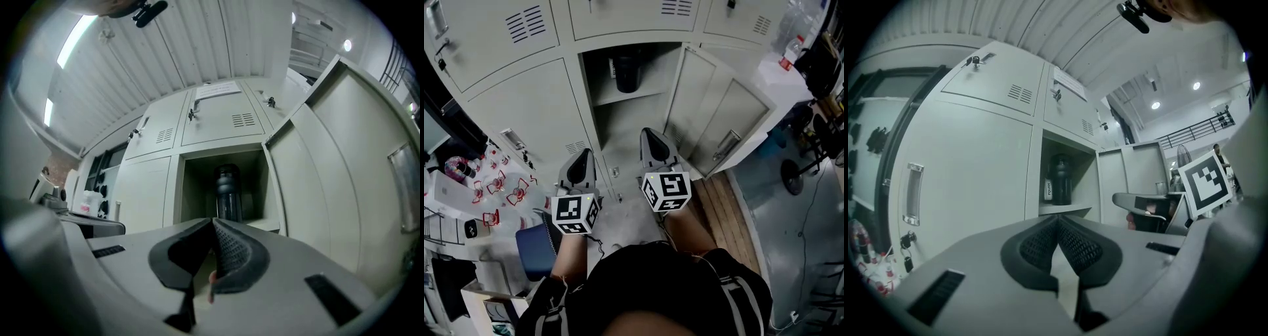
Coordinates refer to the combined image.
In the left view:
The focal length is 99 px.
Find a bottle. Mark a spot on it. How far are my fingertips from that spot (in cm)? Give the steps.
Where the fingertips would meet: at (205, 215), depth ≈ 10.7 cm
Bottle: at (228, 193), depth ≈ 29.6 cm
Ahead = object depth - fingertip depth = 29.6 - 10.7 = 18.9 cm
Right of the fingertips ≈ 5.9 cm
Down from the fingertips ≈ 2.3 cm
Straight-line distance = √(ahead² + right² + down²) = √(18.9² + 5.9² + 2.3²) = 19.9 cm
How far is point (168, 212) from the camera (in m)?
0.23
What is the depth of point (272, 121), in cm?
27.9
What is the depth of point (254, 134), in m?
0.27
